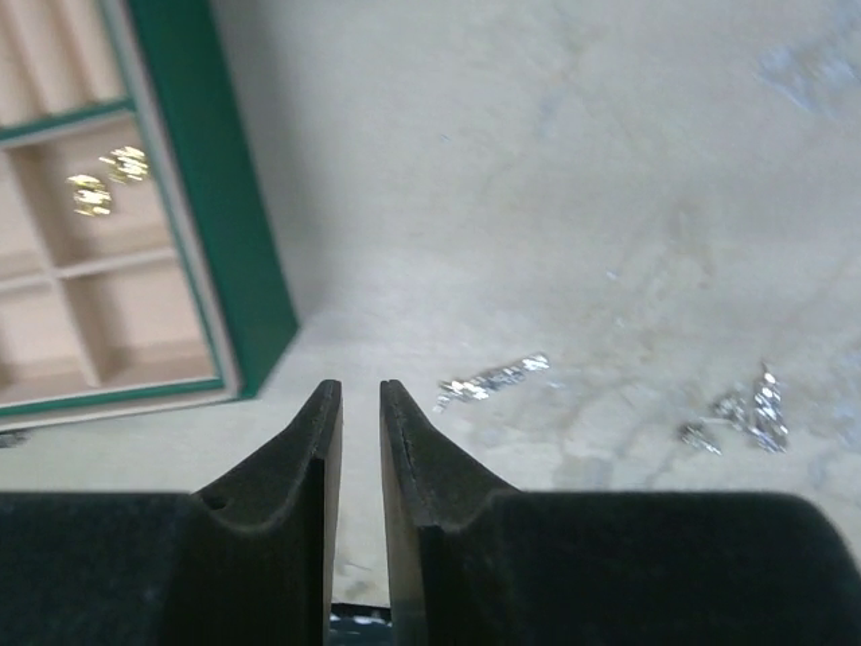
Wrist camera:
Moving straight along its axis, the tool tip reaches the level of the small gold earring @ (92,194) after 6.7 centimeters.
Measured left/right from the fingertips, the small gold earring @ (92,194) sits 8.5 centimeters left.
